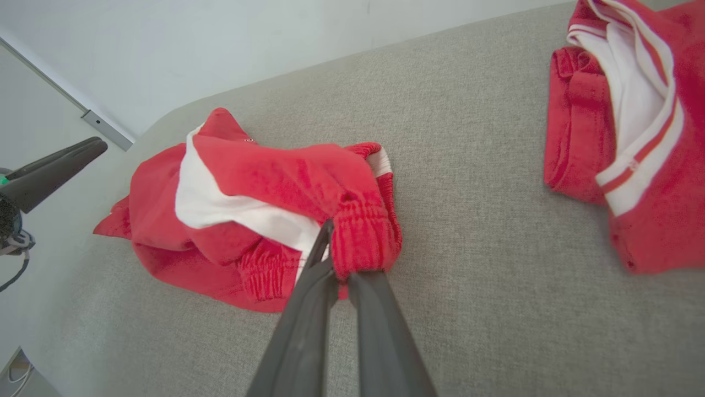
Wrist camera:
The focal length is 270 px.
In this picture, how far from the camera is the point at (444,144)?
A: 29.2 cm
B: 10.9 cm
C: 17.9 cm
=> C
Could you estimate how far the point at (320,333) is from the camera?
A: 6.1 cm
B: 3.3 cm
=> A
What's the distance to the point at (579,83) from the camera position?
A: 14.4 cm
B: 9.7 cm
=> A
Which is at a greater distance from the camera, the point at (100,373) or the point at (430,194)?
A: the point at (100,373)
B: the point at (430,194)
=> A
